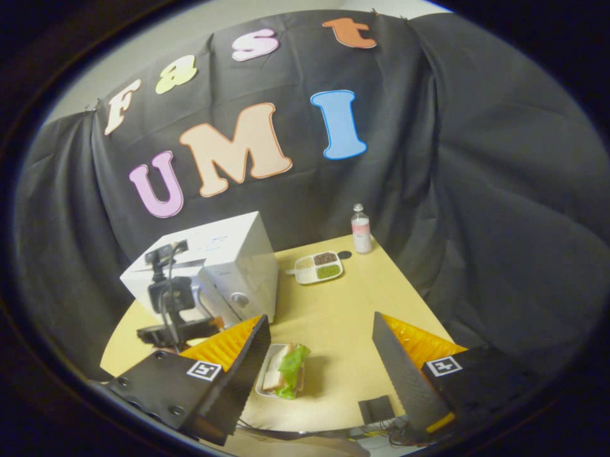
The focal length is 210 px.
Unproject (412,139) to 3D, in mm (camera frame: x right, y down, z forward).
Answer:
(422, -408, 661)

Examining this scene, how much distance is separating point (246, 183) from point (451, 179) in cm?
80.9

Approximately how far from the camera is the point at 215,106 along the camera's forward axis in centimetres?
55.8

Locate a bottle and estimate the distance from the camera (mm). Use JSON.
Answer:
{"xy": [360, 230], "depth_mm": 654}

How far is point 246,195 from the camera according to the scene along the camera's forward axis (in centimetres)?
73.6

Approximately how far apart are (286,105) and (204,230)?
55.2 centimetres

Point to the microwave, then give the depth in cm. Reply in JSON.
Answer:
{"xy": [229, 260], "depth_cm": 38.9}

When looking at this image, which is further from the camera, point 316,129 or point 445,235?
point 445,235

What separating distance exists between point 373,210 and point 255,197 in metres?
0.468

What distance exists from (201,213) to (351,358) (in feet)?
2.534

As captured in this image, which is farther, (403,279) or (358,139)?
(358,139)

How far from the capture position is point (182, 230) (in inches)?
31.13

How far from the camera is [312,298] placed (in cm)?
56.1

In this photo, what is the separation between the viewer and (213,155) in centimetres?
64.5

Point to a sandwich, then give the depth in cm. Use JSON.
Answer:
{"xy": [283, 374], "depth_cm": 24.2}

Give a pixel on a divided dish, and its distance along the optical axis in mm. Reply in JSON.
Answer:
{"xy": [318, 266], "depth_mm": 681}

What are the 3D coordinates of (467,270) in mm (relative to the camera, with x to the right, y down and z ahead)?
(752, 218, 702)

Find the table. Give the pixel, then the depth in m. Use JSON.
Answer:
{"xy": [344, 317], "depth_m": 0.461}

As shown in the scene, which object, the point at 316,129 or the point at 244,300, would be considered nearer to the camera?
the point at 244,300

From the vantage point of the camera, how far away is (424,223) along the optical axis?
0.841 meters

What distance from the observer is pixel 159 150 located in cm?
61.3

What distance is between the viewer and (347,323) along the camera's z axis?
17.32 inches
